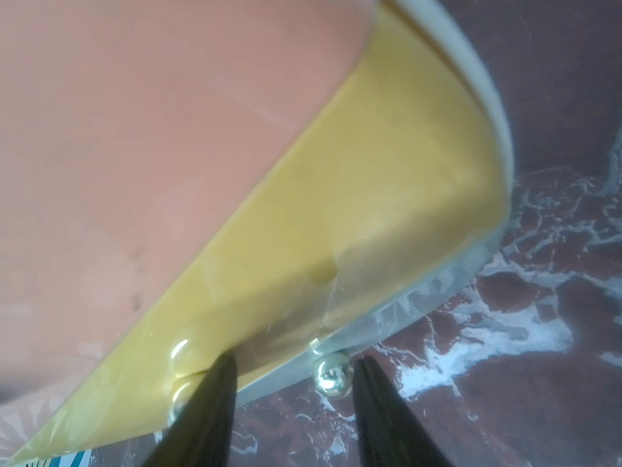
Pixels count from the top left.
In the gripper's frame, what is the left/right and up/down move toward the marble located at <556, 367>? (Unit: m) 0.128m to the right, 0.041m down
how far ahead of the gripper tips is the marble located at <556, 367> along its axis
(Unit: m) 0.032m
